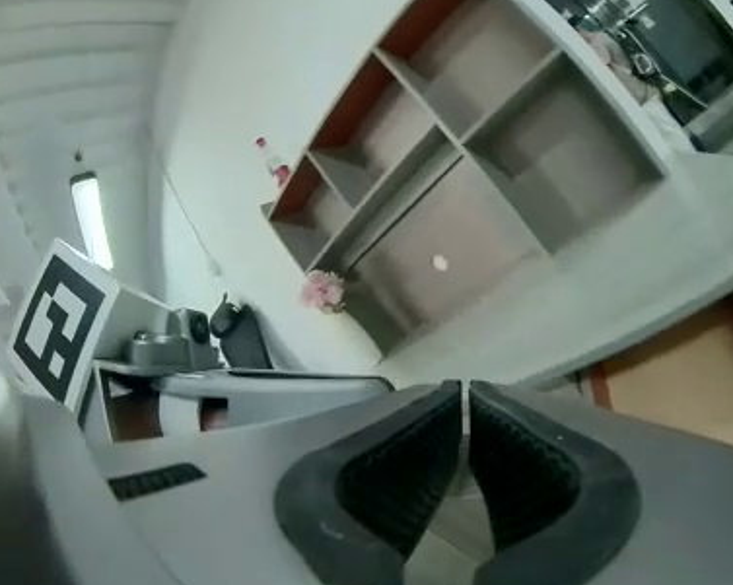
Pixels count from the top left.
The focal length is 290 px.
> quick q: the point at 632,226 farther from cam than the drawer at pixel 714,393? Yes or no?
yes
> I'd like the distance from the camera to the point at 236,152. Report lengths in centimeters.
118.7 cm
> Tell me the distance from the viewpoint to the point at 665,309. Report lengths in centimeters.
14.0 cm
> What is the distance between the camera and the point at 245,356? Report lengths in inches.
69.9 in
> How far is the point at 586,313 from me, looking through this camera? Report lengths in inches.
9.1 in
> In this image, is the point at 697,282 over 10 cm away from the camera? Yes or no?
yes
